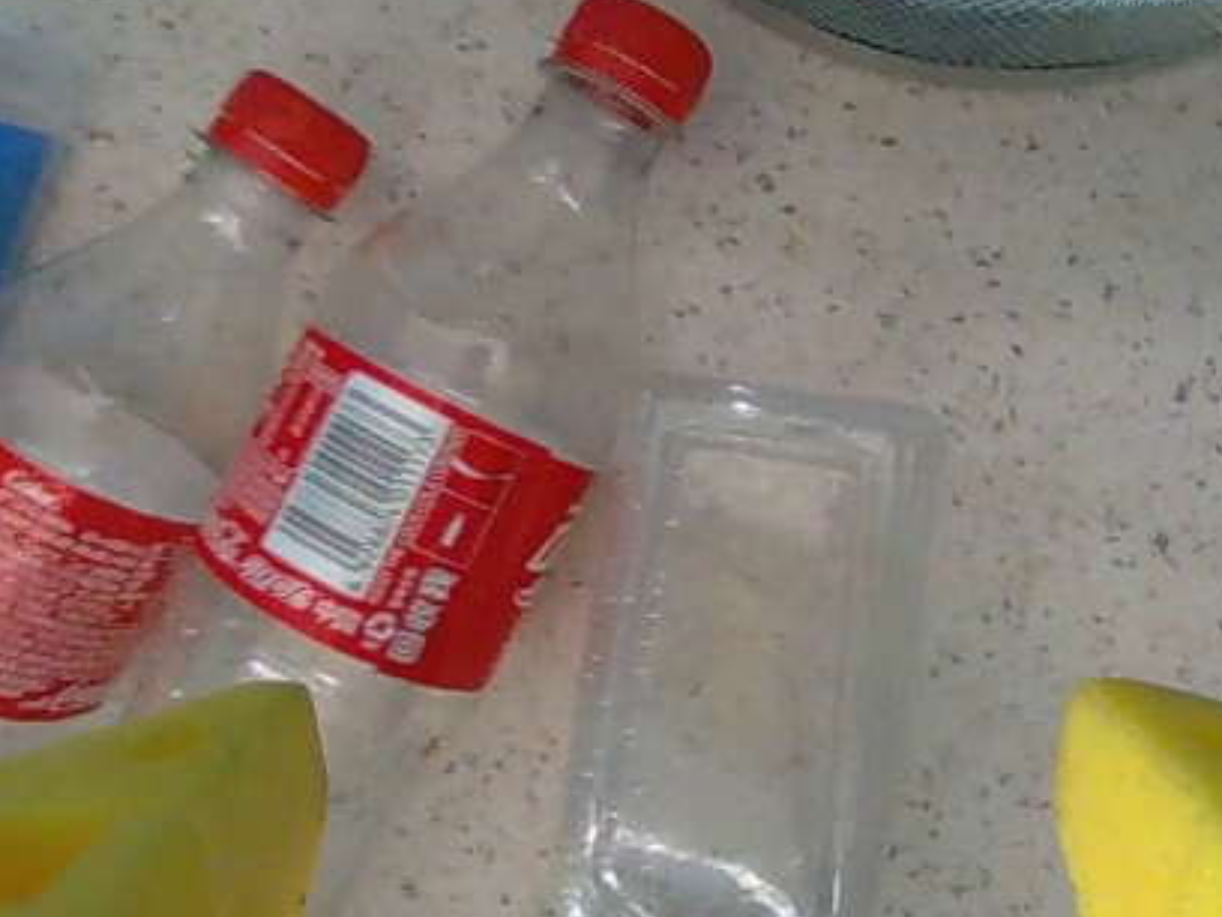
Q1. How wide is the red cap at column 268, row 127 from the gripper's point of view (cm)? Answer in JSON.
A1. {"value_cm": 1.8}

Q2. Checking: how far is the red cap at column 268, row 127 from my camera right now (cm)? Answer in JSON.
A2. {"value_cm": 22.6}

